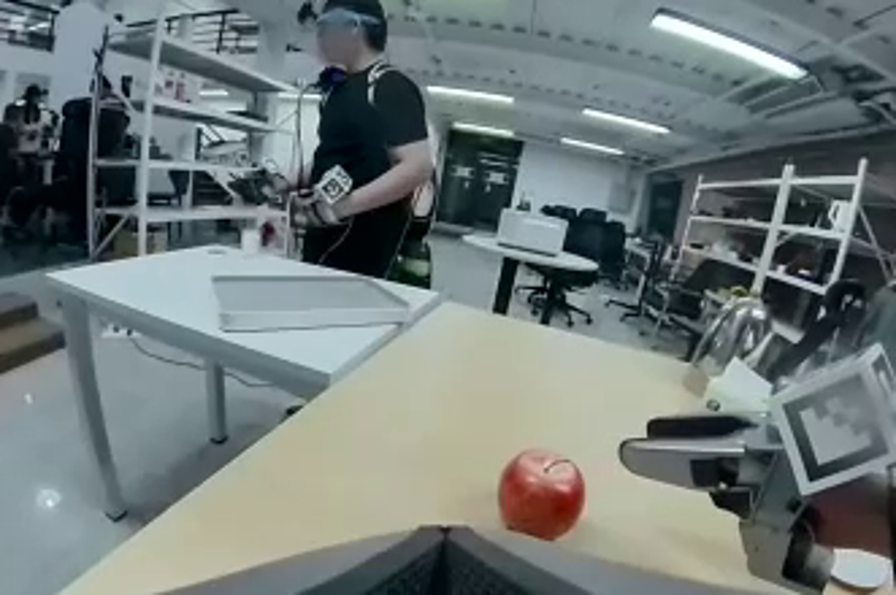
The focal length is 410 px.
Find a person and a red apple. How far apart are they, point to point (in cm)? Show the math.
Person: at (369, 144), depth ~ 116.5 cm
Red apple: at (542, 493), depth ~ 32.3 cm
Difference across the image ~ 77.8 cm
Depth difference = 116.5 - 32.3 = 84.2 cm
Total distance = sqrt(difference across the image**2 + depth difference**2) = sqrt(77.8**2 + 84.2**2) = 114.6 cm
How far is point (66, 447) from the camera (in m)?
1.183
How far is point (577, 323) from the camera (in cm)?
397.8
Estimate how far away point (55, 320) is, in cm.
185.4
